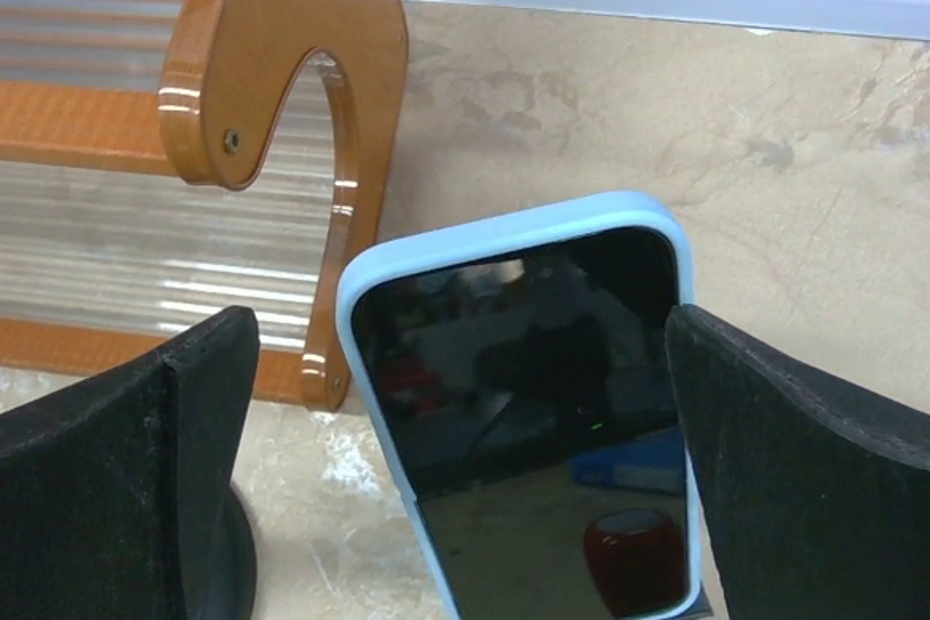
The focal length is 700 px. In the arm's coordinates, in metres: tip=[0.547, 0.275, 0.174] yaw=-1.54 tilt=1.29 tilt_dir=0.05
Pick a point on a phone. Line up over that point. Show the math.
Phone: pixel (529, 397)
Where the gripper would land: (460, 318)
Offset right in the image: about 0.014 m
Offset up in the image: about -0.014 m
Image right, in the arm's axes = (cos(yaw), sin(yaw)) = (cos(-1.54), sin(-1.54)) = (0.031, -1.000)
Image up, in the arm's axes = (-sin(yaw), cos(yaw)) = (1.000, 0.031)
Move = offset right * image right + offset up * image up = 0.014 * (0.031, -1.000) + (-0.014) * (1.000, 0.031) = (-0.014, -0.014) m
New position = tip + move = (0.547, 0.275) + (-0.014, -0.014) = (0.533, 0.261) m
Distance to move = sqrt((-0.014)^2 + (-0.014)^2) = 0.01980 m
Lined up before moving (within 0.02 m)? 0.01980 < 0.02, so yes
